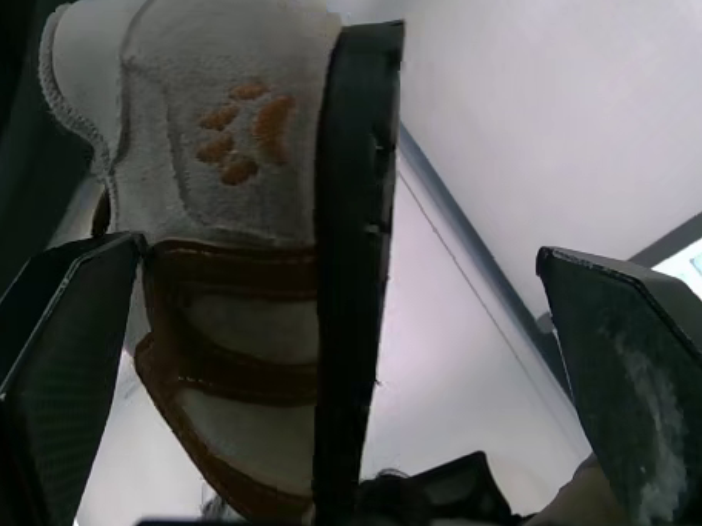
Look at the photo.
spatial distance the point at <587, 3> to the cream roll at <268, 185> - not in frame
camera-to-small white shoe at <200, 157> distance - 9.4 centimetres
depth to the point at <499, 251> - 95.8 centimetres
